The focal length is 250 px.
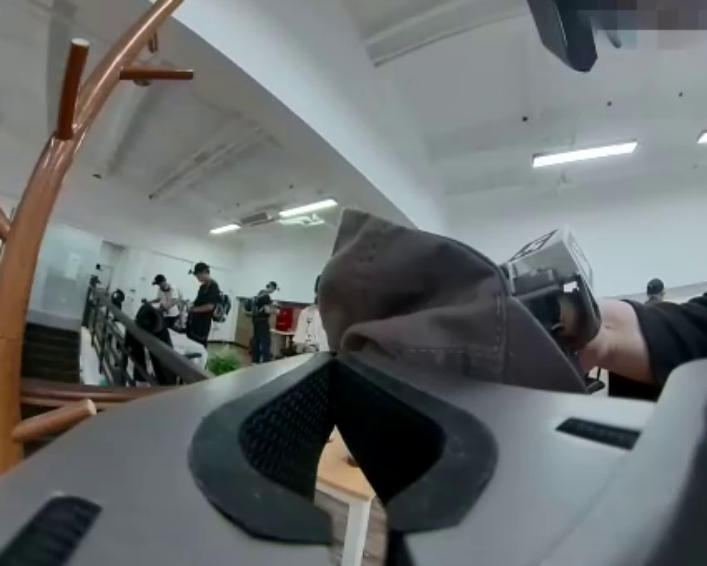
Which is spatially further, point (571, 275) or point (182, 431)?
point (571, 275)

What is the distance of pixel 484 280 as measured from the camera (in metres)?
0.094

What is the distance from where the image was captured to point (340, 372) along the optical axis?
0.104 metres

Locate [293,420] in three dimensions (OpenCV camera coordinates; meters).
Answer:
(-0.020, 0.049, 0.085)

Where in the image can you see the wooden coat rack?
(32, 253)

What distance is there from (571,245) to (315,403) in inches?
9.85

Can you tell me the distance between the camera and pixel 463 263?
0.330 feet

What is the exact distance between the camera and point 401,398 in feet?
0.256

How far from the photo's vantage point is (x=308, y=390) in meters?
0.093

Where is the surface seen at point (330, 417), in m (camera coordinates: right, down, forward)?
(-0.010, 0.061, 0.110)

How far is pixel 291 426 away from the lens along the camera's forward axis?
0.279 feet

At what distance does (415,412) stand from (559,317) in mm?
203

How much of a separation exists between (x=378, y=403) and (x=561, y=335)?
0.205 meters

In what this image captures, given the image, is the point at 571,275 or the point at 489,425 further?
the point at 571,275

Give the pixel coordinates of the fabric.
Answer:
(440, 305)

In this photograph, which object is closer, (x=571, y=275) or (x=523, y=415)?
(x=523, y=415)

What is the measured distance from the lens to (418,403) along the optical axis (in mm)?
74

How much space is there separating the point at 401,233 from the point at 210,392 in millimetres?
99

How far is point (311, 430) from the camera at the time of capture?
97 mm
